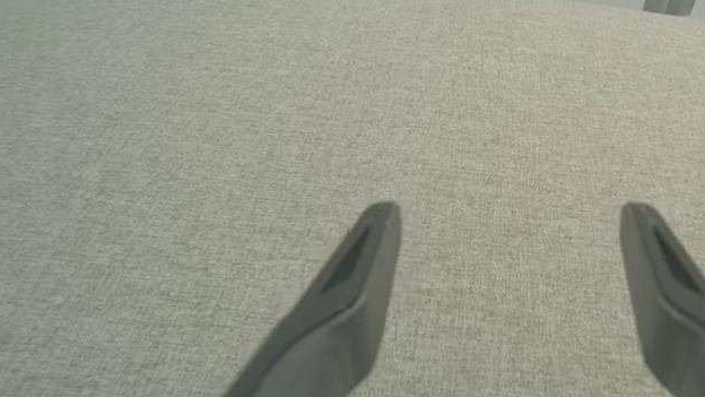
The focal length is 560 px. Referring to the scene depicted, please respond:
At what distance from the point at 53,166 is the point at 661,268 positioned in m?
0.225

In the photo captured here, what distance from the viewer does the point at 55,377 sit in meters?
0.176

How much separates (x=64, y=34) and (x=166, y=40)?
0.167 ft

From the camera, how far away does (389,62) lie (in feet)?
0.939

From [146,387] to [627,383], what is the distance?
13.8cm

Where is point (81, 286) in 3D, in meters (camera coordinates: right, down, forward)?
(-0.082, 0.028, 0.197)

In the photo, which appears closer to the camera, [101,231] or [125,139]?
[101,231]

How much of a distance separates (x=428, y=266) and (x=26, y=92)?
199 mm

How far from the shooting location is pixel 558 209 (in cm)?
20.3

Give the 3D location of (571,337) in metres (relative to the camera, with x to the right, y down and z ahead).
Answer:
(0.068, 0.045, 0.165)

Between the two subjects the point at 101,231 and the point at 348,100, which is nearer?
the point at 101,231

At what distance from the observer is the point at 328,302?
0.283 feet

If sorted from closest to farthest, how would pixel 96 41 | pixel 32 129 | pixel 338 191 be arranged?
pixel 338 191
pixel 32 129
pixel 96 41

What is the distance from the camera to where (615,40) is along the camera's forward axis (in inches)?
12.25

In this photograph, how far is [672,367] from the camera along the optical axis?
76mm

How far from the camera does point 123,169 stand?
0.235 metres

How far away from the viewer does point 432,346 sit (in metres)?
0.169

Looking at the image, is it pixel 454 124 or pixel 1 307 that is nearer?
pixel 1 307

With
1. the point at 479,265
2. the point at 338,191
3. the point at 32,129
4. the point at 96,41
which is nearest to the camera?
the point at 479,265

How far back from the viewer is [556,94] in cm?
25.9

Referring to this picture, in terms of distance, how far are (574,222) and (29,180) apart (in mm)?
202

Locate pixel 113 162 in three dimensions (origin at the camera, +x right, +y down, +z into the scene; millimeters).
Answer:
(-88, -13, 238)

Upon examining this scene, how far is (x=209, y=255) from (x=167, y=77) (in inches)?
4.54
